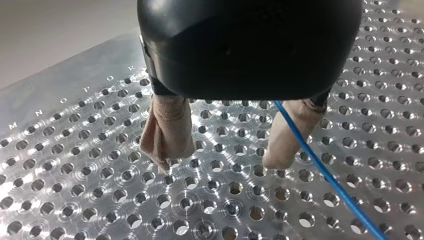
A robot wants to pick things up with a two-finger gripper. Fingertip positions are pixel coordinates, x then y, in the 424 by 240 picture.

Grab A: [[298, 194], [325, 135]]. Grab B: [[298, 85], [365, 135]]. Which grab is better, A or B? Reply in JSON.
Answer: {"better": "A", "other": "misses"}

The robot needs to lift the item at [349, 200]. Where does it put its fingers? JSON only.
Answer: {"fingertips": [[290, 145], [390, 229]]}

